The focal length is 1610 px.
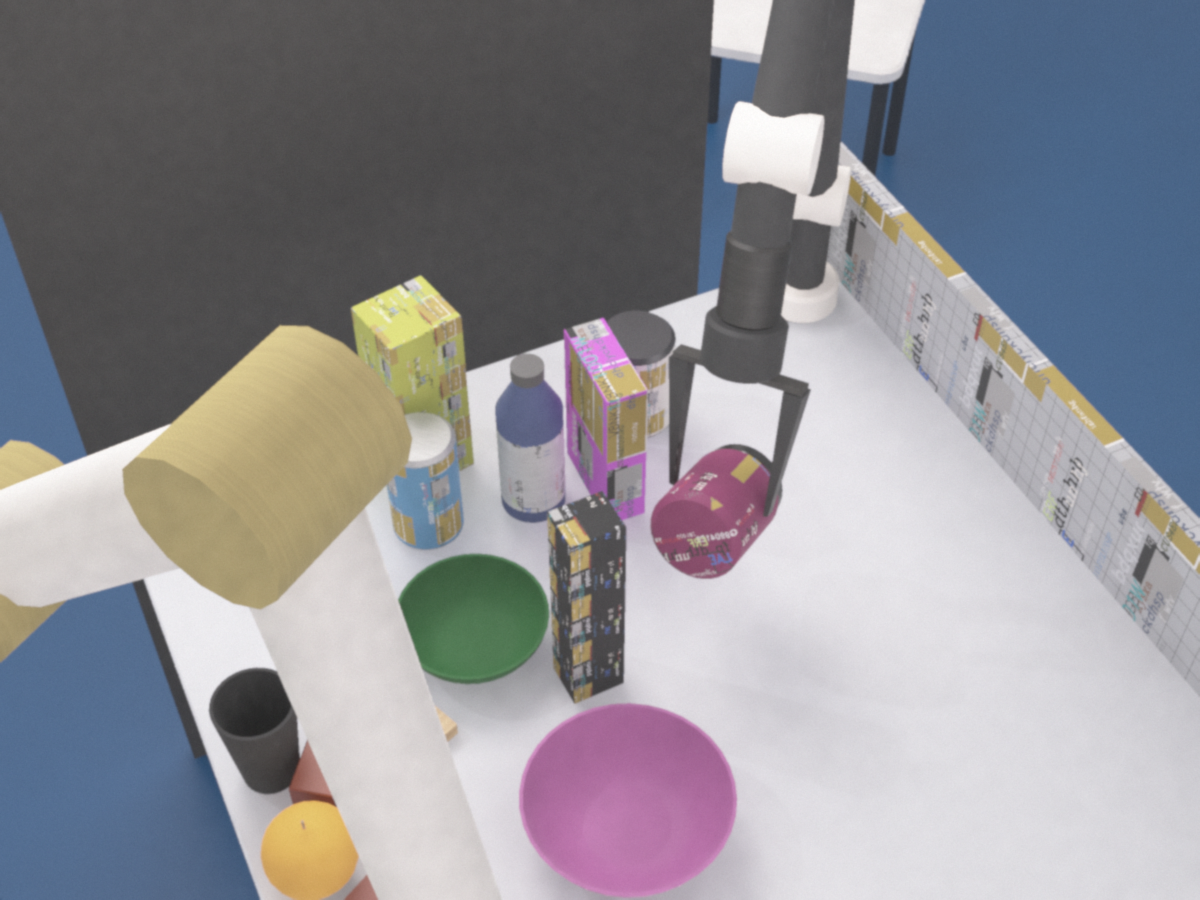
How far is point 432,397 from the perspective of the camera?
4.776 feet

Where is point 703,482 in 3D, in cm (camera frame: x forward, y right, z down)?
(130.8, 8.4, 2.6)

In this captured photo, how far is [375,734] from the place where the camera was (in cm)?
74.1

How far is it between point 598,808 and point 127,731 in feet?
4.326

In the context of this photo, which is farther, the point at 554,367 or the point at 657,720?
the point at 554,367

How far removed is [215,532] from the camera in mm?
631

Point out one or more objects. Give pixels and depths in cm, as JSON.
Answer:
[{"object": "bottle", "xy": [530, 442], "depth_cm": 142.4}, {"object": "bowl", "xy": [474, 617], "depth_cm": 142.8}]

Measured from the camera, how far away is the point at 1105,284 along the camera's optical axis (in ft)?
10.073

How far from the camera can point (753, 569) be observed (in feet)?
4.818

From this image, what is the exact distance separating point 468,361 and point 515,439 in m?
0.647

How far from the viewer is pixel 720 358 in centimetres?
125.1

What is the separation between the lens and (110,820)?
230.7cm

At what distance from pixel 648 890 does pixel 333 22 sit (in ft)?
3.021

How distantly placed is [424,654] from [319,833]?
219 mm

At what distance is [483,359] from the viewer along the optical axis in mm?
2066

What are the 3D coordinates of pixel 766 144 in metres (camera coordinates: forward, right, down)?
(1.166, 0.120, -0.221)

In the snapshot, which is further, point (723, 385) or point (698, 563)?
point (723, 385)

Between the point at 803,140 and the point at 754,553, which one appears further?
the point at 754,553
